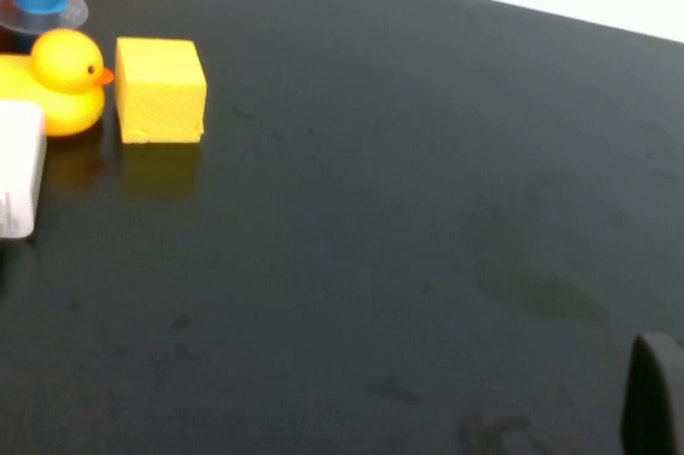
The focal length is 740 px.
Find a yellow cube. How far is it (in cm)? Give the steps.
Location: (160, 89)
Edges: (160, 39), (160, 143)
Size in pixels = 143 - 39 = 104 px
Actual size ~ 6.4 cm
Distance from the camera = focal length * actual size / size in pixels = 740 * 6.4 / 104 = 45.5 cm
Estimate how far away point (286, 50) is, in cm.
56.2
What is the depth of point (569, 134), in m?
0.582
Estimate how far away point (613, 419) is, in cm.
39.4
